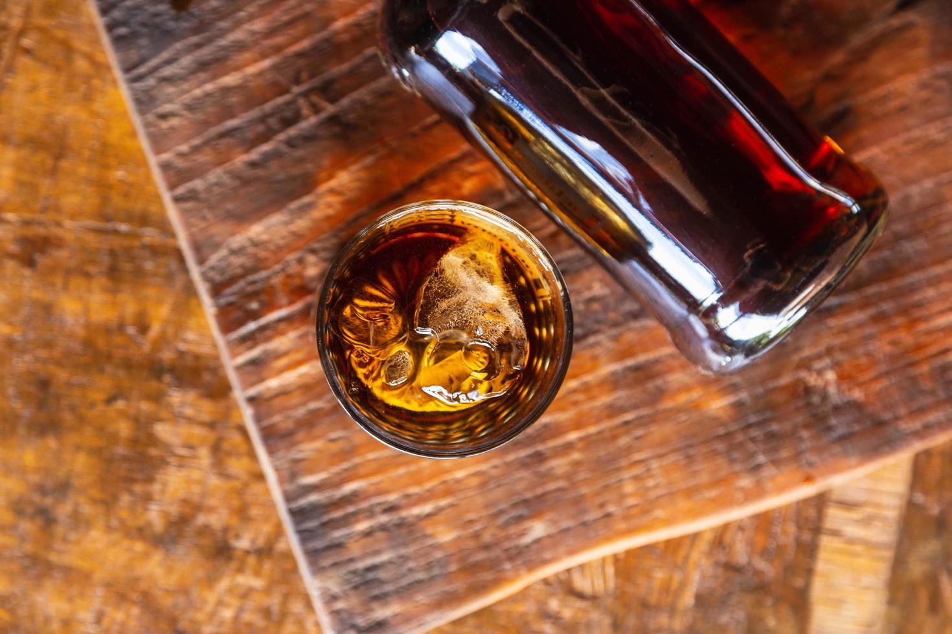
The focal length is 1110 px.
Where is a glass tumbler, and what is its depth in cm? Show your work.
Pixel: (445, 328)
Opposite edges: (405, 206), (483, 451)
Apparent size = √((483 - 405)² + (451 - 206)²) = 257 px
Actual size ≈ 8.3 cm
Distance from the camera = focal length × actual size / apparent size = 1110 × 8.3 / 257 = 35.8 cm
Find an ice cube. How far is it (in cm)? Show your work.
Pixel: (471, 295)
Opposite edges: (439, 261), (514, 340)
Apparent size = √((514 - 439)² + (340 - 261)²) = 109 px
Actual size ≈ 3.5 cm
Distance from the camera = focal length × actual size / apparent size = 1110 × 3.5 / 109 = 35.6 cm
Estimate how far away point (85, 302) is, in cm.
42.4
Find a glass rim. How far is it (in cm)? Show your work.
Pixel: (510, 227)
Opposite edges: (323, 283), (566, 370)
Apparent size = √((566 - 323)² + (370 - 283)²) = 258 px
Actual size ≈ 8.0 cm
Distance from the camera = focal length × actual size / apparent size = 1110 × 8.0 / 258 = 34.4 cm
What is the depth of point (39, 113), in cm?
42.0
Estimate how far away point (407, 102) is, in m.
0.37
